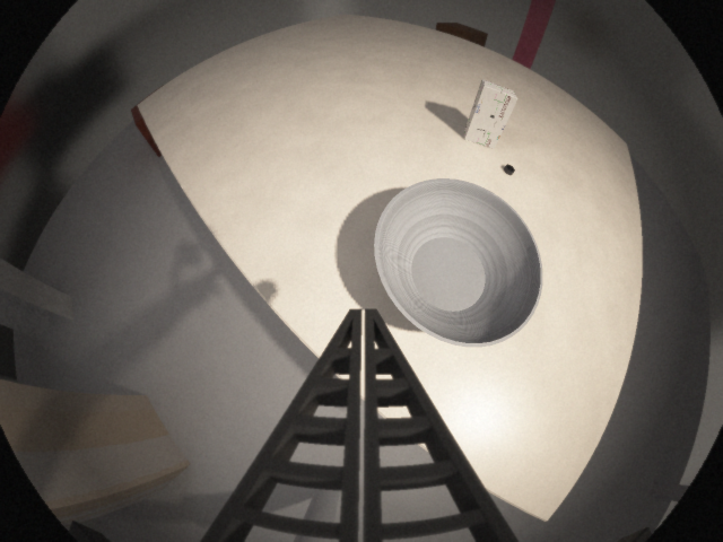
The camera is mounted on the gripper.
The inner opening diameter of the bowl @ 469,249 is 5.0 inches.
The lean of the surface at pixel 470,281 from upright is 90°.
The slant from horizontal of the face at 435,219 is 50°.
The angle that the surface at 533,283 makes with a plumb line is 26°.
